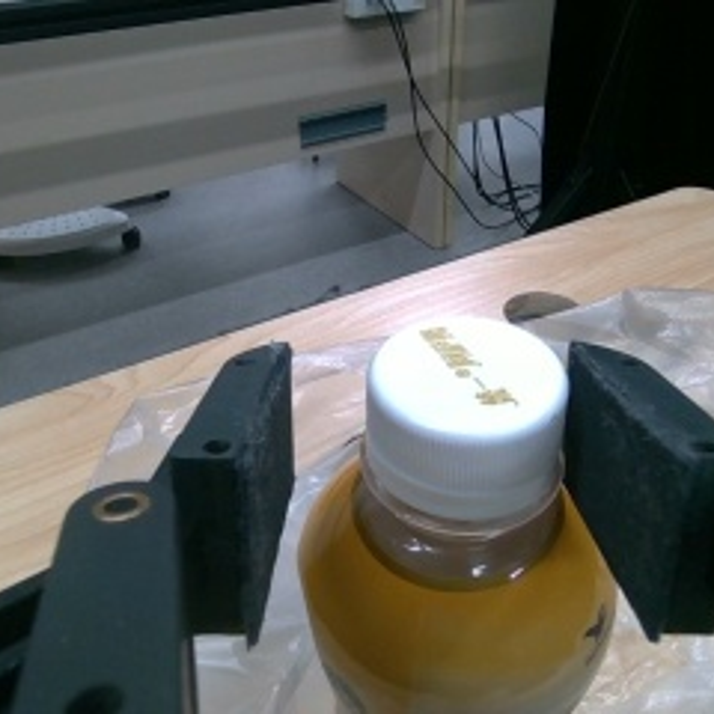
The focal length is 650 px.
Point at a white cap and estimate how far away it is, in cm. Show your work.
Position in the image: (468, 379)
Edges: (467, 319), (467, 519)
Apparent span = 519 - 319 = 200 px
True span: about 2.7 cm
Distance from the camera = focal length * true span / apparent span = 650 * 2.7 / 200 = 8.8 cm
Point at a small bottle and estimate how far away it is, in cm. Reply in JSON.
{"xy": [459, 584], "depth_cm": 8.4}
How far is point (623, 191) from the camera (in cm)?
139.4
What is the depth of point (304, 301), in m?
1.557
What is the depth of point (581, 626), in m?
0.086
